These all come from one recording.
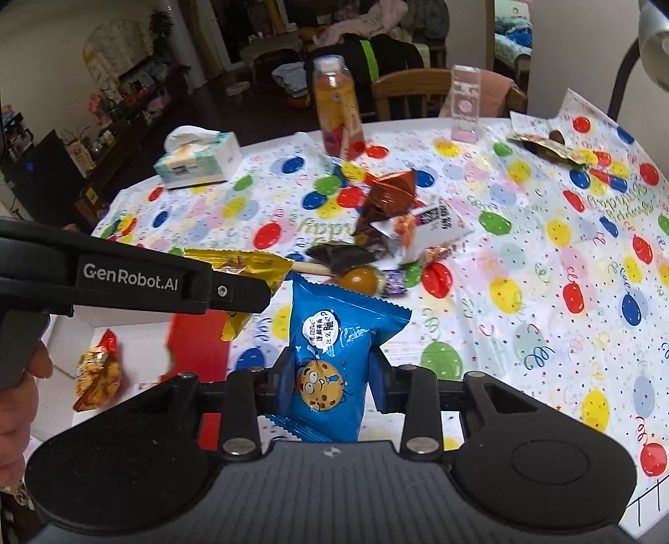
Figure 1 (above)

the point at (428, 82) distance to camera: 708 millimeters
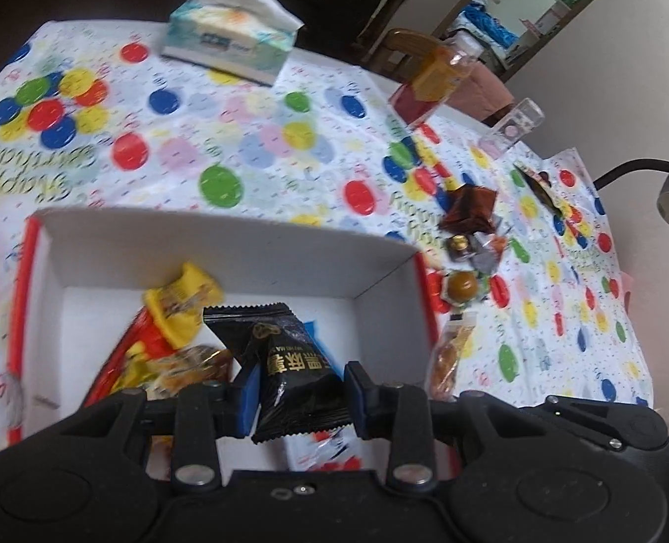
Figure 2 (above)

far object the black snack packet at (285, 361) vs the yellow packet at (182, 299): the yellow packet
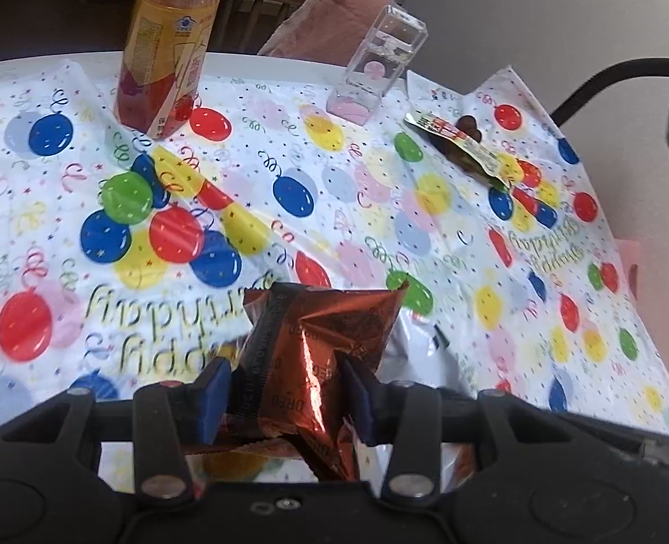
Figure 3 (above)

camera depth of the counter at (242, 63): 434 millimeters
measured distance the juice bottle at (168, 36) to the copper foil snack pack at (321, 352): 249 millimeters
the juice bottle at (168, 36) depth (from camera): 248 millimeters
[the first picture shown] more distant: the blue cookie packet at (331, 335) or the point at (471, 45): the point at (471, 45)
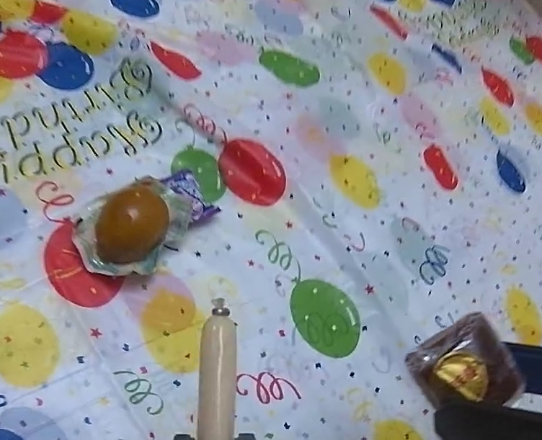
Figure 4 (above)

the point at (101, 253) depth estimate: 276 millimeters
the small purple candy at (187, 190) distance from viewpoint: 321 millimeters
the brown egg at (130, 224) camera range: 275 millimeters
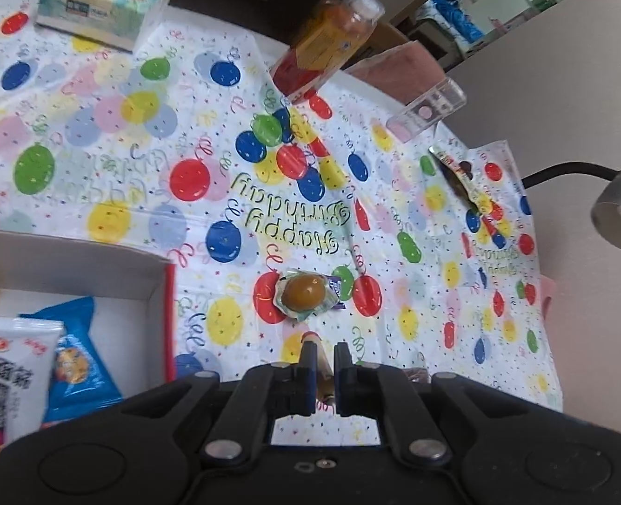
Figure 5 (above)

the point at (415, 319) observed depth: 453 millimeters
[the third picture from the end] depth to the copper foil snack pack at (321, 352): 140 millimeters
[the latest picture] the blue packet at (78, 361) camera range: 197 millimeters
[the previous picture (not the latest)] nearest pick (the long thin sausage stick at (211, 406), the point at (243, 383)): the long thin sausage stick at (211, 406)
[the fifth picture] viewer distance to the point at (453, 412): 71 millimeters
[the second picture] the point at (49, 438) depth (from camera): 55 millimeters
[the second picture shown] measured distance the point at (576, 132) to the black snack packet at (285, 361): 1194 millimeters
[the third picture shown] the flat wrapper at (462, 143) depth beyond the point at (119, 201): 209 millimeters
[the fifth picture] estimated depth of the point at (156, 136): 323 millimeters
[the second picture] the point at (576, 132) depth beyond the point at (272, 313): 747 millimeters
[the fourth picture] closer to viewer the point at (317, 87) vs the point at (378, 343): the point at (378, 343)
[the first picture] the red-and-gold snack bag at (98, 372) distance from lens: 283 millimeters
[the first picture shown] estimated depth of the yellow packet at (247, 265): 164 millimeters
